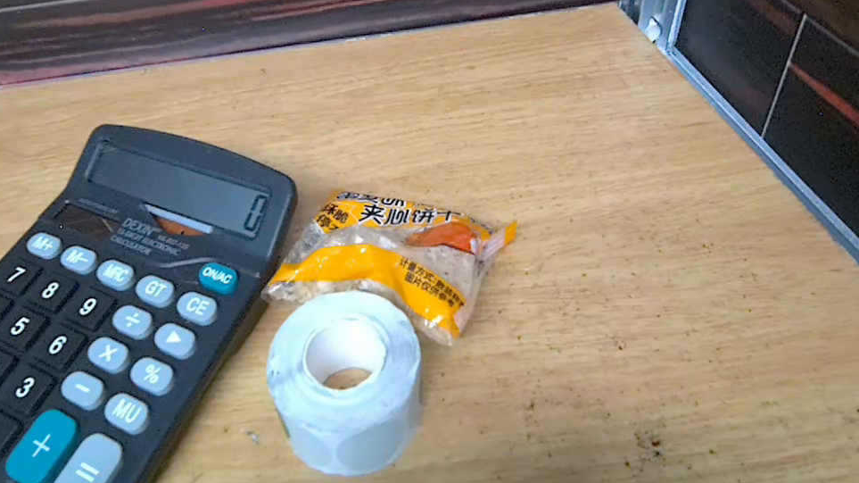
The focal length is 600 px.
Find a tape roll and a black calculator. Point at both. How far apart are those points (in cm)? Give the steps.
Tape roll: at (348, 337), depth ≈ 21.5 cm
Black calculator: at (45, 401), depth ≈ 21.5 cm
Difference in the image plane ≈ 11.1 cm
Depth difference = 21.5 − 21.5 = 0.0 cm
Distance = √(difference in the image plane² + depth difference²) = √(11.1² + 0.0²) = 11.1 cm
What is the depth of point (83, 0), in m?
0.424
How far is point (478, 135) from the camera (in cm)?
33.3
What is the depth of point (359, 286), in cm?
22.5
